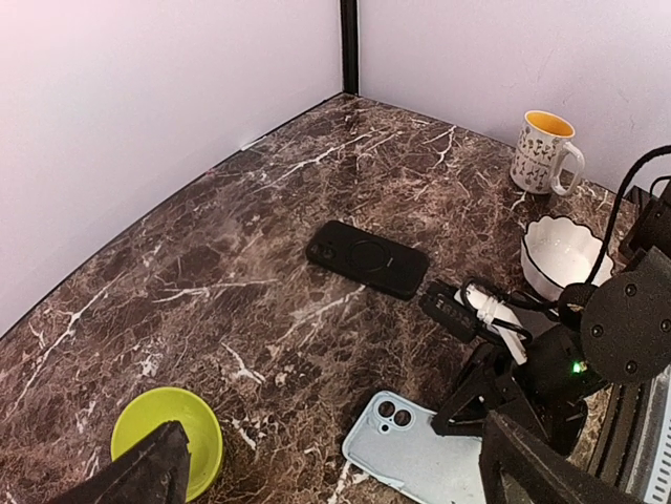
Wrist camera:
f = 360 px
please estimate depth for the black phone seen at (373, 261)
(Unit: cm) The camera is 44 cm from the black phone seen at (373, 261).
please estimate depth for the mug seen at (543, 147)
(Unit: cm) The camera is 47 cm from the mug seen at (543, 147).
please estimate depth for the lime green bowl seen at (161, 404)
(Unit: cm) The camera is 30 cm from the lime green bowl seen at (161, 404).
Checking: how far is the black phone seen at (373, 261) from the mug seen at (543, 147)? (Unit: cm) Best guess: 32 cm.
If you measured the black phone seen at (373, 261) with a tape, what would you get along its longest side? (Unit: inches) About 6 in, I think.
